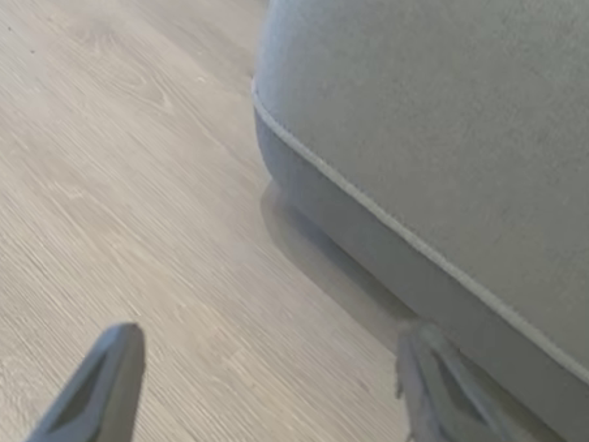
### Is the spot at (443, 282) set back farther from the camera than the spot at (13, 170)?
no

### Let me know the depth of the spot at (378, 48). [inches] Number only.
18.6

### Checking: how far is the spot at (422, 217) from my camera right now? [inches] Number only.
19.0

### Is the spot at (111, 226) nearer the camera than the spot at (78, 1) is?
yes

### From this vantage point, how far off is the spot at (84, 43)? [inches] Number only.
31.4

